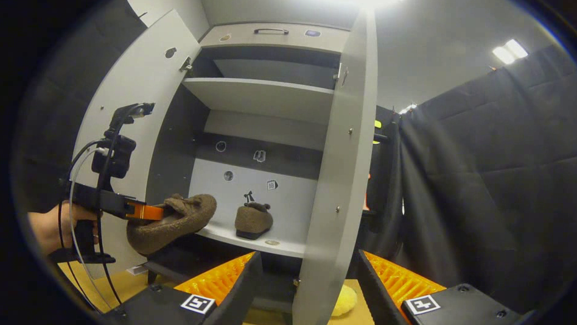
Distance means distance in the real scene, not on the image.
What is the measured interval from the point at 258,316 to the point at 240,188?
1.710 ft

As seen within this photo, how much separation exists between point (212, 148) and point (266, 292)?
62.2cm

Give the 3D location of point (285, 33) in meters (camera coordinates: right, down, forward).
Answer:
(-0.026, -0.475, 0.507)

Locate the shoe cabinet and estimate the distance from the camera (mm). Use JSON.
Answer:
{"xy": [261, 150], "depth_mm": 747}

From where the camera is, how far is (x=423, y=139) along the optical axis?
1.046 m

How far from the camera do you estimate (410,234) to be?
937mm

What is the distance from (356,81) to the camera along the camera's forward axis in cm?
24.3

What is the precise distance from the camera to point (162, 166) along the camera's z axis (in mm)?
532

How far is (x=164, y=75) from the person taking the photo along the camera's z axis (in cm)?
41.9

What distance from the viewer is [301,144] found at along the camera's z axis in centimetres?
74.5

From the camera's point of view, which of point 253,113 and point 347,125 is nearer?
point 347,125

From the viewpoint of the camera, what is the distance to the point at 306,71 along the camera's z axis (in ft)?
2.082

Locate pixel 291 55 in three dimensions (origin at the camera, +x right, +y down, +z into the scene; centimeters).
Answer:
(0.0, -39.6, 54.9)

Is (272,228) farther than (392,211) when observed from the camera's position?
No

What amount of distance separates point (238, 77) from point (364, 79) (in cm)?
68.9

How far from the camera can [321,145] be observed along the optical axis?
74.1 cm

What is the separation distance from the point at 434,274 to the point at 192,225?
3.564 ft

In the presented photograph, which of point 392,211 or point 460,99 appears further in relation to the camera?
point 392,211
